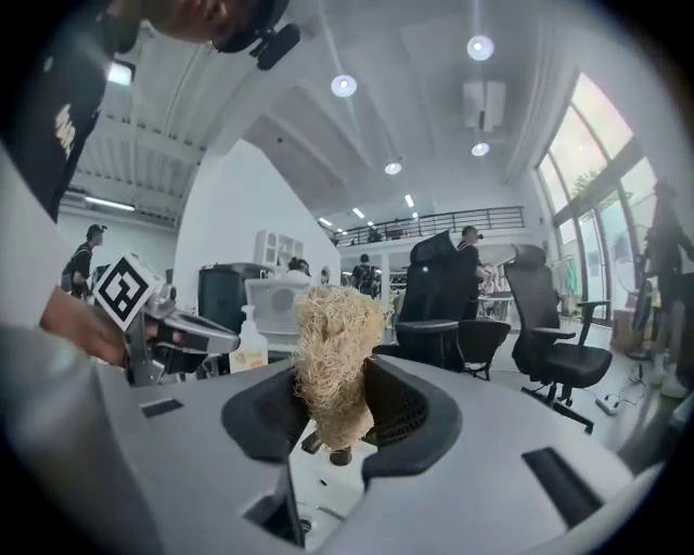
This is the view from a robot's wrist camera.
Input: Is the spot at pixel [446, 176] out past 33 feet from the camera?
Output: No.
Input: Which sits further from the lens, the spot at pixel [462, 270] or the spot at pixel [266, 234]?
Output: The spot at pixel [266, 234].
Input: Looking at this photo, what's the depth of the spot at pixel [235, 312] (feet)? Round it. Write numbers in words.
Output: Four feet.
